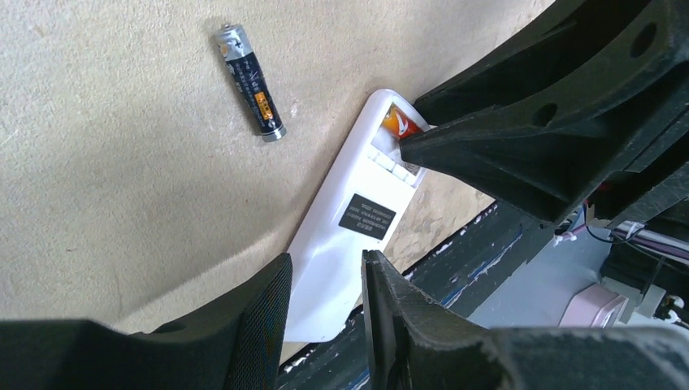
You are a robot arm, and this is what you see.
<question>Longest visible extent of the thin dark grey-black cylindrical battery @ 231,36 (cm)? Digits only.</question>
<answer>4.2</answer>
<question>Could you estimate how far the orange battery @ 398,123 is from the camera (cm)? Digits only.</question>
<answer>16.9</answer>
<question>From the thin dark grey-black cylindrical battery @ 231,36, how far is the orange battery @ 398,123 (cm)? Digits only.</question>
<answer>8.6</answer>
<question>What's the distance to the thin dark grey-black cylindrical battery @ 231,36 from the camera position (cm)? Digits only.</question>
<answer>11.2</answer>
